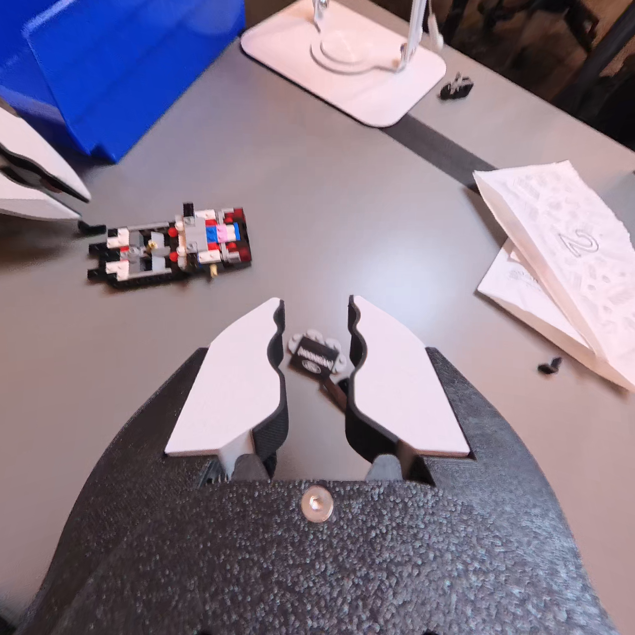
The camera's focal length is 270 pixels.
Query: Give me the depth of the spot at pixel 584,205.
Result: 0.27 meters
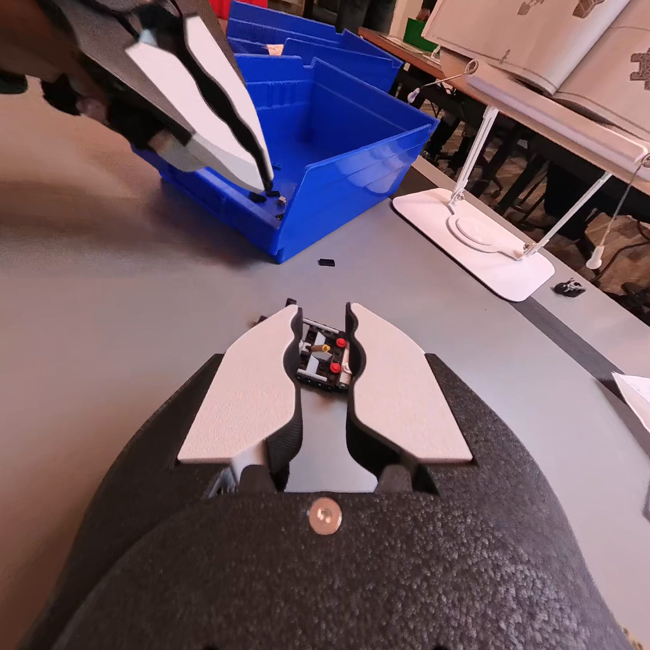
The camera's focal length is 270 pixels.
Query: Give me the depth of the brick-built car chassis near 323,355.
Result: 0.21 meters
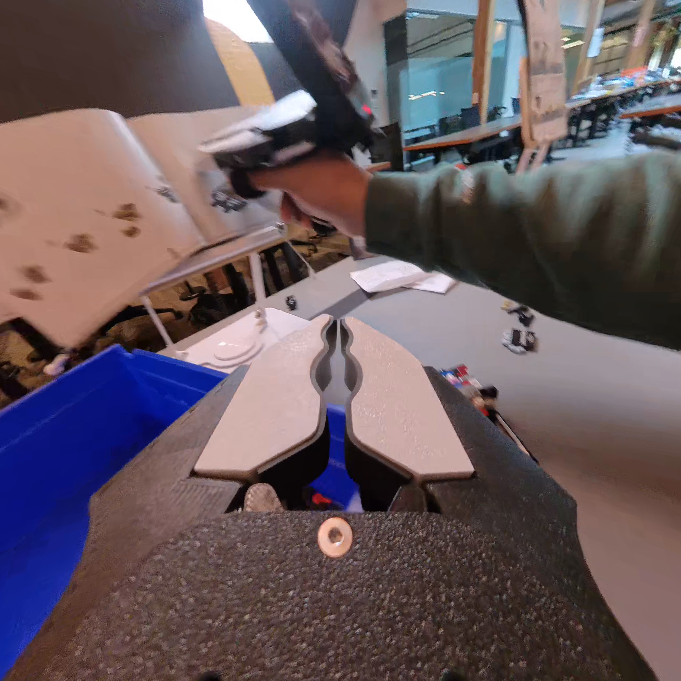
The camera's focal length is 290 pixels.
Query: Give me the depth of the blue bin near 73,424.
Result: 0.27 meters
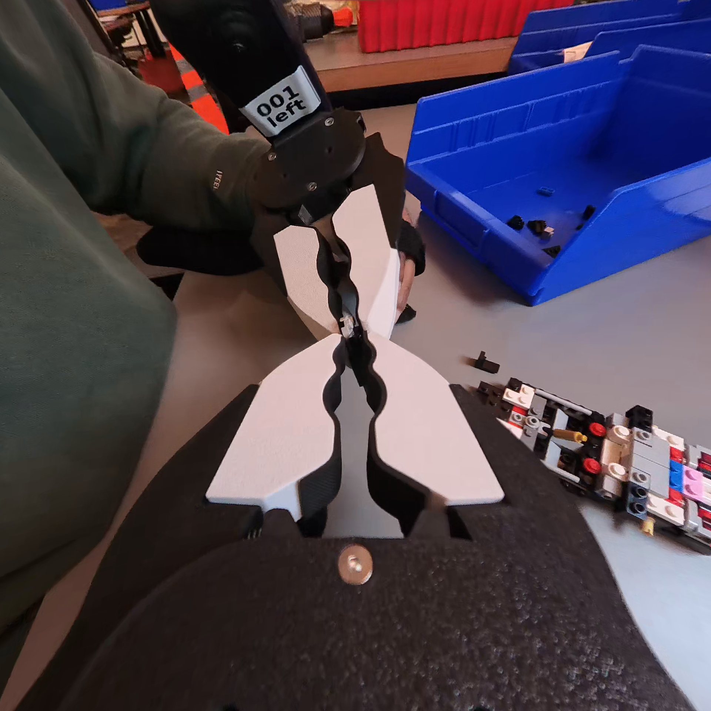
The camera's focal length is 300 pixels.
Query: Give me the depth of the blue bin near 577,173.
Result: 0.37 meters
